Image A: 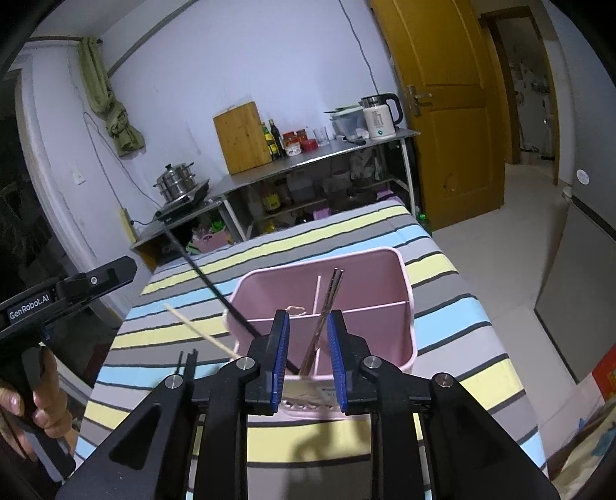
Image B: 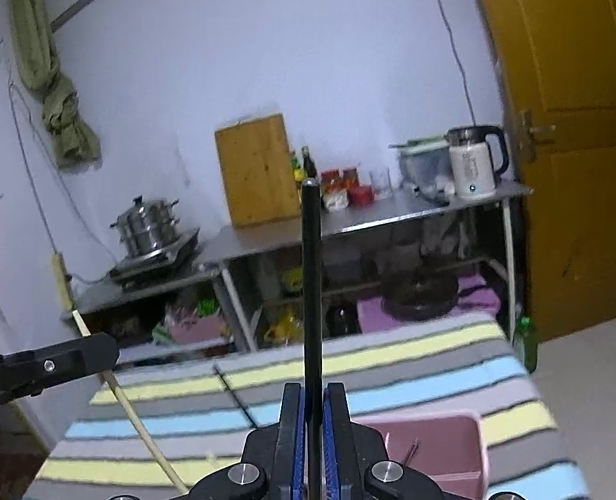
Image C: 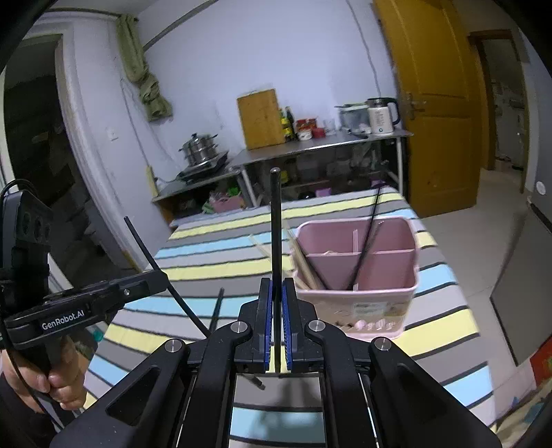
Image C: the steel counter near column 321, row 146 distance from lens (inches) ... 45.2
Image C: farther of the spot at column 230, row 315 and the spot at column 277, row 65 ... spot at column 277, row 65
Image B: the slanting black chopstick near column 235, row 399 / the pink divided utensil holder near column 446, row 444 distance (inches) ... 15.3
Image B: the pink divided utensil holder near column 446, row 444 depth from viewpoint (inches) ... 10.3
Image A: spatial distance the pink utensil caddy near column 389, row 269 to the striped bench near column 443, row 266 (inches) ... 7.5
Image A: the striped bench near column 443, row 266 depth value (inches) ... 12.7
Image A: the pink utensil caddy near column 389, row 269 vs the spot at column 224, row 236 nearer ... pink utensil caddy near column 389, row 269
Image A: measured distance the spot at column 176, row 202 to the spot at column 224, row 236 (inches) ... 14.5
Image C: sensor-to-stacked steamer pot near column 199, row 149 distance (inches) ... 52.8
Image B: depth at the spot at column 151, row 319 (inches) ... 61.0
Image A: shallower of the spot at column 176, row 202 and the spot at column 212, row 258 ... spot at column 212, row 258
